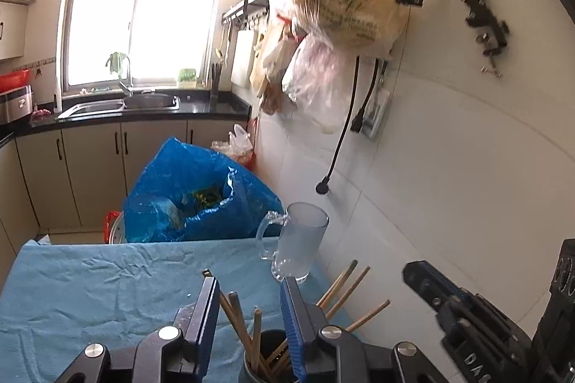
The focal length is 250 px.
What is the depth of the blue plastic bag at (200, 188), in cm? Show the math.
Physical size ≈ 40.6 cm
Edge pixels: (131, 191), (266, 186)
Size in the image = √((266 − 131)² + (191 − 186)²) = 135 px
Depth = focal length × physical size / size in the image = 250 × 40.6 / 135 = 75.2 cm
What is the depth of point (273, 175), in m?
1.064
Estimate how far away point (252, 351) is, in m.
0.262
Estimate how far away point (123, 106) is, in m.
1.257
